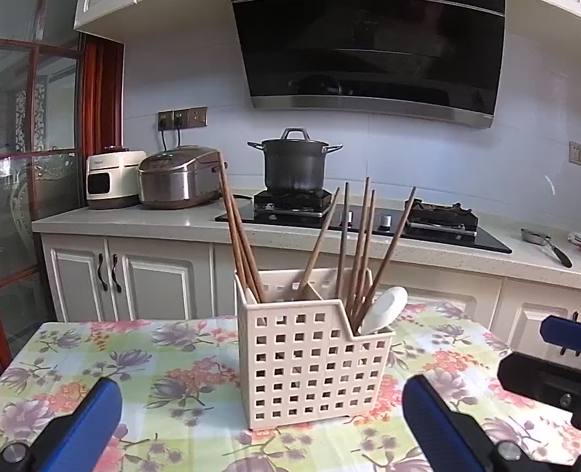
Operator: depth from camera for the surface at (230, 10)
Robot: approx. 1166 mm
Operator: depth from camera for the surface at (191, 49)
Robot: approx. 1351 mm
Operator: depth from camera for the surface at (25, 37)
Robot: approx. 938 mm
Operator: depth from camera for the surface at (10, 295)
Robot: approx. 1058 mm
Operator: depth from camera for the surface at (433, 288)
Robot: approx. 760 mm
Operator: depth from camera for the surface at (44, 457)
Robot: approx. 54 mm
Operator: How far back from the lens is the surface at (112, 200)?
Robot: approx. 1176 mm
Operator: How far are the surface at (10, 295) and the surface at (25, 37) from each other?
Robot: approx. 1133 mm
